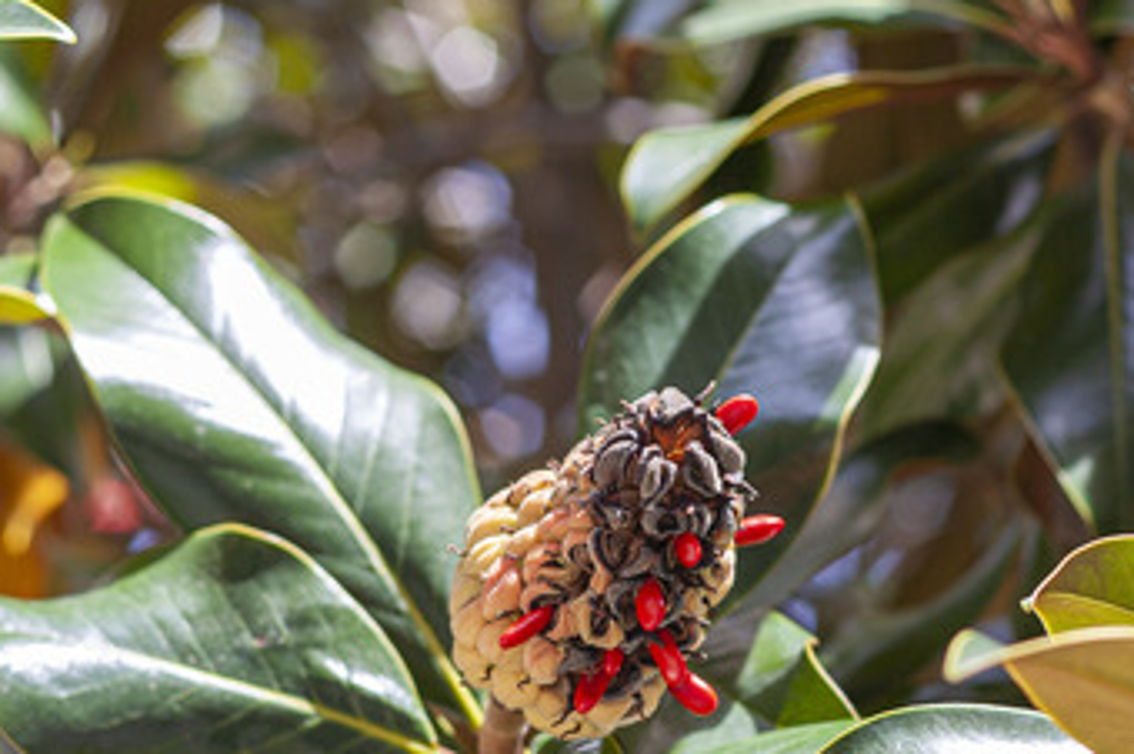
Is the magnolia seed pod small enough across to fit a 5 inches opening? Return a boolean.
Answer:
True
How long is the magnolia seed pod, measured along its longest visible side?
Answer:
The actual length of the magnolia seed pod is close to 3.3 inches.
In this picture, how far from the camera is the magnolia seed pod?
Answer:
The camera depth at the magnolia seed pod is 22.5 inches.
